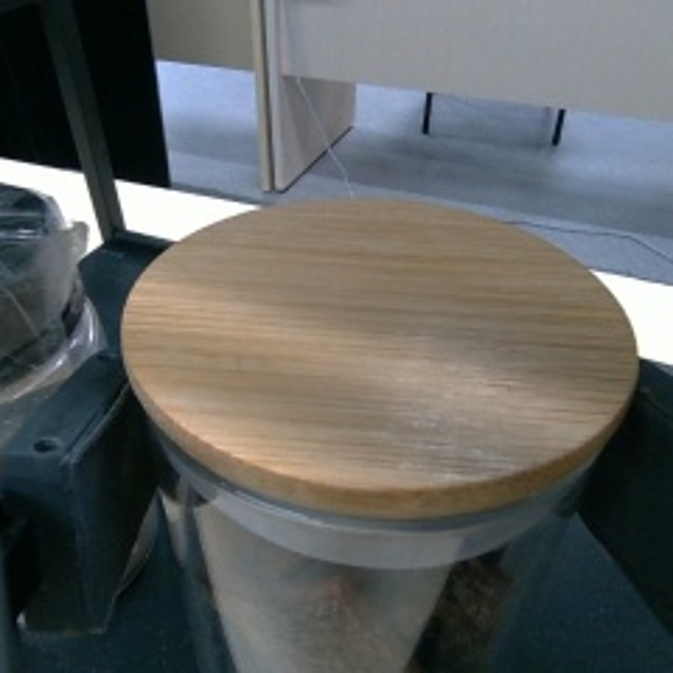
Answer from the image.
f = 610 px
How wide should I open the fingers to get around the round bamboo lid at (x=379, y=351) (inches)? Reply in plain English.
Around 2.1 inches, I'd say.

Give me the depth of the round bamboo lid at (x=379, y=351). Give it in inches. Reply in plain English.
The depth is 2.6 inches.

